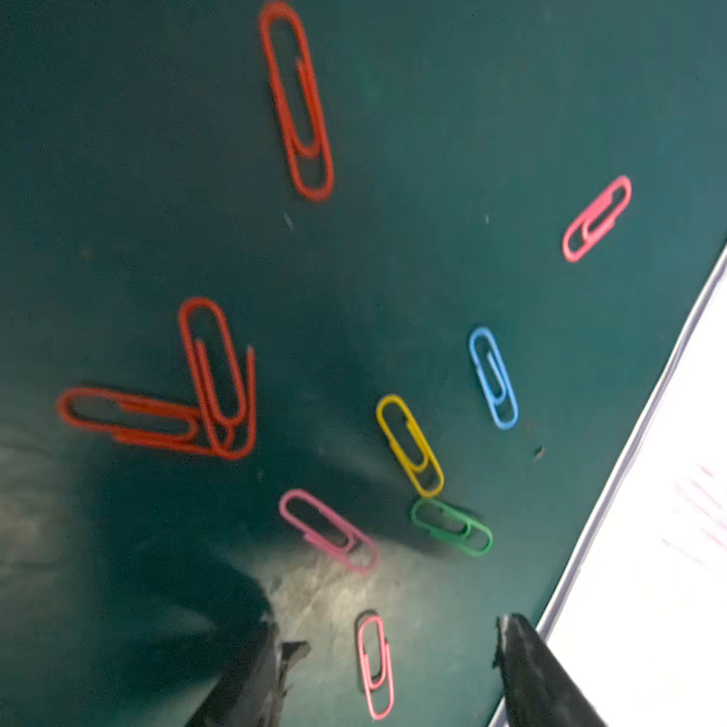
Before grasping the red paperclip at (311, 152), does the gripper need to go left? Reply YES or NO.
YES
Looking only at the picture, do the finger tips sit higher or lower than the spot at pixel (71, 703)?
higher
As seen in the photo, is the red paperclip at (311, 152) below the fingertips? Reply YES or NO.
NO
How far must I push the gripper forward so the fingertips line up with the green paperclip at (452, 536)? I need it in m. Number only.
0.023
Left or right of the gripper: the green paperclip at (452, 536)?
right
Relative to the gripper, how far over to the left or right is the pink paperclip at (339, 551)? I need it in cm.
1.3 left
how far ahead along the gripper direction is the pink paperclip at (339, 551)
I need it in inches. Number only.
0.4
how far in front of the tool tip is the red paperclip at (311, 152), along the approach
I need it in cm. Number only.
2.6
